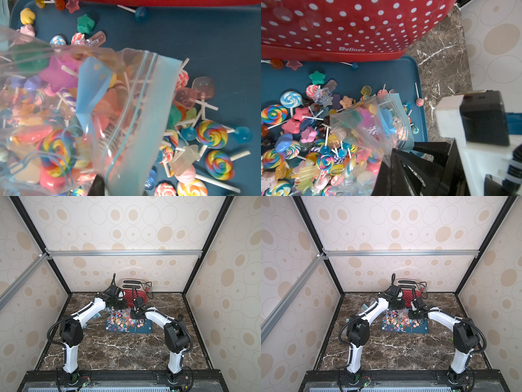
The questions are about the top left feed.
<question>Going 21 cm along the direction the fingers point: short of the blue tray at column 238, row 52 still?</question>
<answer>No</answer>
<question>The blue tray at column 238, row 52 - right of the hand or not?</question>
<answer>Yes</answer>
